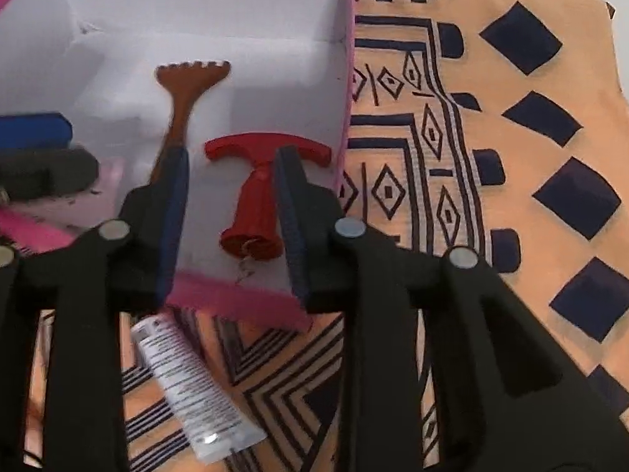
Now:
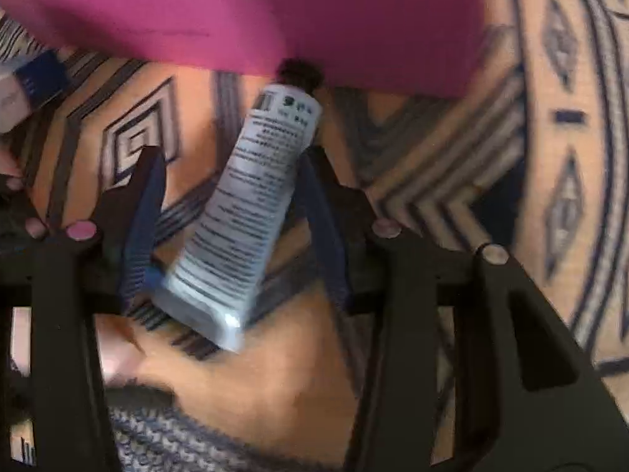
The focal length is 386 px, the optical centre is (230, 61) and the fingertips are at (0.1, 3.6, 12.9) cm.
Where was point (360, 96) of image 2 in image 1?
[235, 326]
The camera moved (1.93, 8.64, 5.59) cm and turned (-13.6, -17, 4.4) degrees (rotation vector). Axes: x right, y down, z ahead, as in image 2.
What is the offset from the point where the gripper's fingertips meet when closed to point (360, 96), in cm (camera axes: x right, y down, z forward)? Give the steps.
In image 1: (235, 326)
Lens distortion: too large to triangulate
Depth by eye ≈ 14.0 cm
Right of the camera ≈ 5.0 cm
Down from the camera ≈ 1.3 cm
From the fingertips = (right, down, depth) - fingertips = (5.0, 1.3, 14.0) - (0.1, 3.6, 12.9) = (4.9, -2.3, 1.1) cm
Would closing now pinch that exact spot? no
